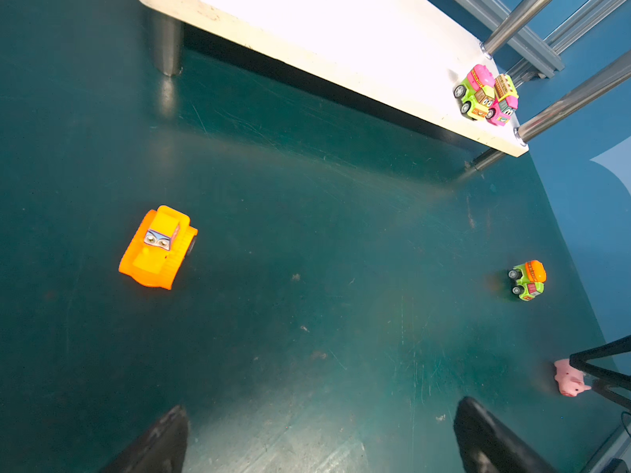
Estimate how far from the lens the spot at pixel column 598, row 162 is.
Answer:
about 54.2 centimetres
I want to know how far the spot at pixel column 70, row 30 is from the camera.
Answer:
about 20.0 centimetres
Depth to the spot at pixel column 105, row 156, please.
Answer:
about 18.0 centimetres
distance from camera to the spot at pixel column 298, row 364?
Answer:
about 19.0 centimetres
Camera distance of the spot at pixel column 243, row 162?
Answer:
about 22.9 centimetres
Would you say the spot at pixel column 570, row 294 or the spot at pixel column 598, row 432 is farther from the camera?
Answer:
the spot at pixel column 570, row 294
